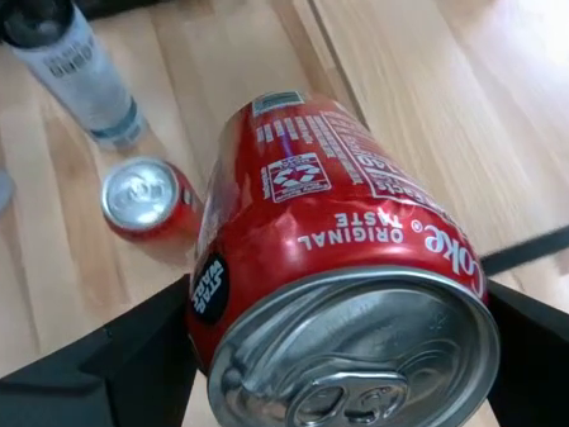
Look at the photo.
Panning which way, left or right, would be sensible if you want the red cola can @ column 148, row 200 centred in the shot? Format: JSON
Answer:
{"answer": "left"}
Suppose the picture is drawn on a screen starting at its top row. Which shows up first, the red cola can @ column 148, row 200 or the Arctic Vibe can @ column 47, row 33? Format: JSON
Answer:
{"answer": "the Arctic Vibe can"}
To list the Arctic Vibe can @ column 47, row 33 after the red cola can @ column 148, row 200 when naming things across the image from one edge to the other, which edge, left or right, do you begin at? Format: JSON
Answer:
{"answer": "right"}
Which has less clearance from the photo's bottom edge, the red cola can @ column 148, row 200 or the Arctic Vibe can @ column 47, row 33? Format: JSON
Answer:
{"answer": "the red cola can"}
